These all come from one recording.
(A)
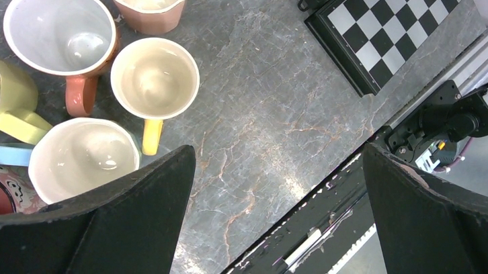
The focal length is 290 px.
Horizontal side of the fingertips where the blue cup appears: left
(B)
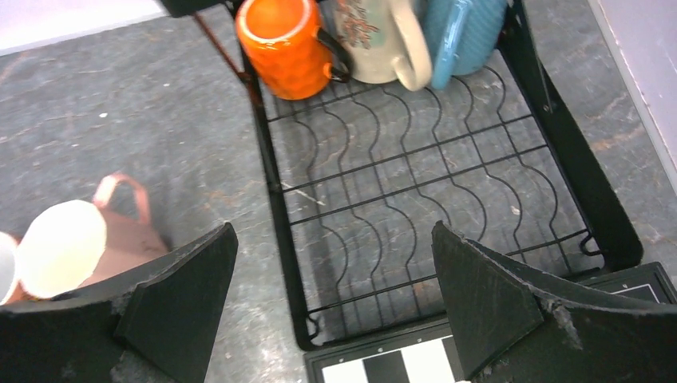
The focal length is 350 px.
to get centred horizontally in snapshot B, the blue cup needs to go left.
